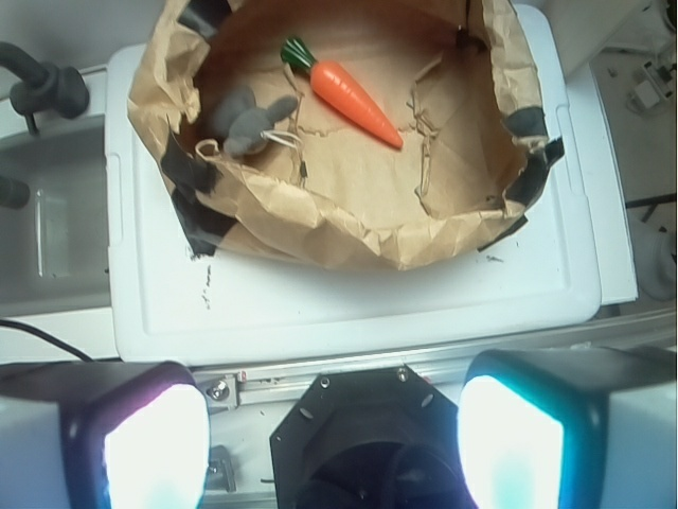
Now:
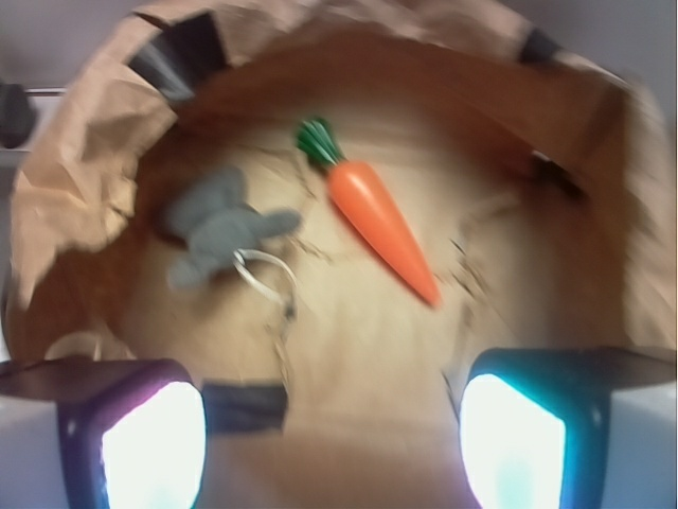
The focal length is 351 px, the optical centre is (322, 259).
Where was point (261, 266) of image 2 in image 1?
[274, 139]
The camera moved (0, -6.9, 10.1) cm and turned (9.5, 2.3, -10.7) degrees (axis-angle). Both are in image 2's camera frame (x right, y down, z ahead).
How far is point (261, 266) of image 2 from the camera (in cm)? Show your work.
Match in image 1: (274, 139)
Lens distortion: small
Corrected for the turn = (274, 139) rotated by (-9.5, -2.3, 10.7) degrees = (279, 193)
Disparity in y = 193 − 266 = -73 px
Pixels from centre = 193 − 259 = -66 px
Depth = (focal length × move down − pixels from centre × move ahead) / disparity = (351 × (-6.9) − (-66) × 10.1) / (-73) = (-2421.9 − (-666.6)) / (-73) = -1755.3 / (-73) = 24.0 cm
